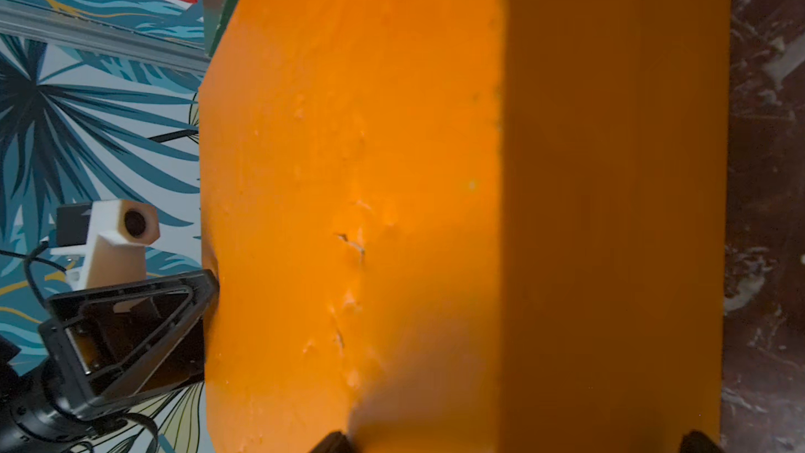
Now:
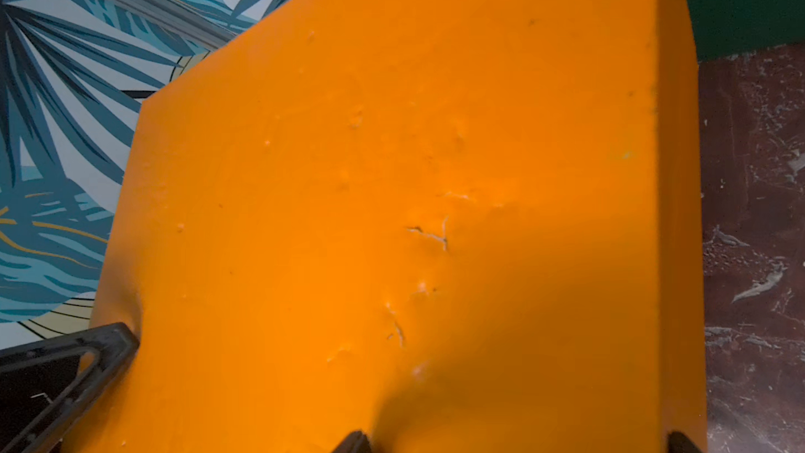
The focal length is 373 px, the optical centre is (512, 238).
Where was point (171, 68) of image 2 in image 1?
[188, 106]
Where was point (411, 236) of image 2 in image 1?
moved
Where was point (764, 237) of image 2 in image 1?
[729, 214]
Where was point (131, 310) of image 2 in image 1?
moved
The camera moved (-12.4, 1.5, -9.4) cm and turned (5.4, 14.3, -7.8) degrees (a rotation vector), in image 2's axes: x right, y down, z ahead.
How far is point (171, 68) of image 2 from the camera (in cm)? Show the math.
In image 1: (188, 106)
Lens distortion: small, but non-square pixels can throw off triangulation
Estimated depth ≈ 61.9 cm
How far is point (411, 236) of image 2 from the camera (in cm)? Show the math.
In image 1: it moved, so can't triangulate
Estimated depth ≈ 10.8 cm
